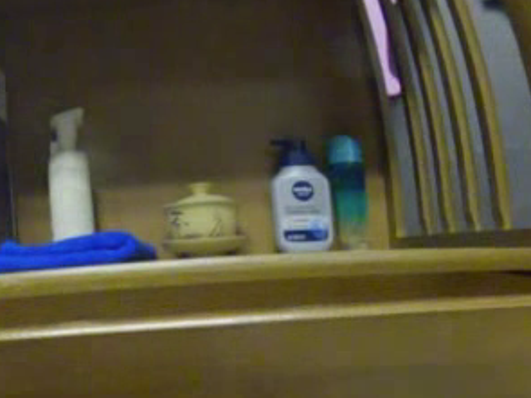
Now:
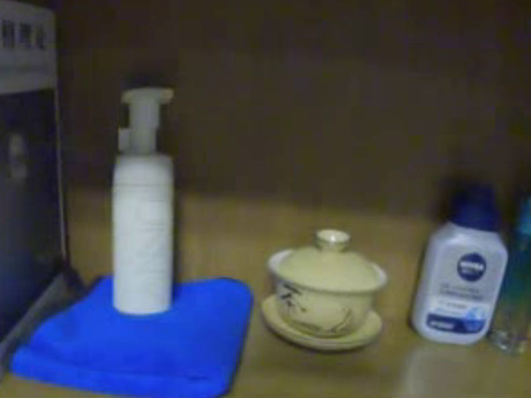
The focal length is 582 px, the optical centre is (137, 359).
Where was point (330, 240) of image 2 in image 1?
[199, 188]
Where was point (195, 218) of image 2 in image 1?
[104, 199]
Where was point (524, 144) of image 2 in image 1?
[322, 112]
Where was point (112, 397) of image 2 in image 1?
[59, 269]
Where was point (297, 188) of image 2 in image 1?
[173, 173]
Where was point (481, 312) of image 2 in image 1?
[322, 223]
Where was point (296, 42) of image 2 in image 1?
[156, 78]
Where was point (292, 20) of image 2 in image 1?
[153, 65]
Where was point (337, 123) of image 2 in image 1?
[191, 123]
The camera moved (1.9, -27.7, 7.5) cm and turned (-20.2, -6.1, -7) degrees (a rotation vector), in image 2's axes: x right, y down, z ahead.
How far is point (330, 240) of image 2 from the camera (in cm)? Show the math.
Same point in image 1: (199, 188)
Lens distortion: too large to triangulate
Depth by eye ≈ 37.2 cm
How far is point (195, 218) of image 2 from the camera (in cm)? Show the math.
Same point in image 1: (104, 199)
Lens distortion: too large to triangulate
Depth by eye ≈ 43.9 cm
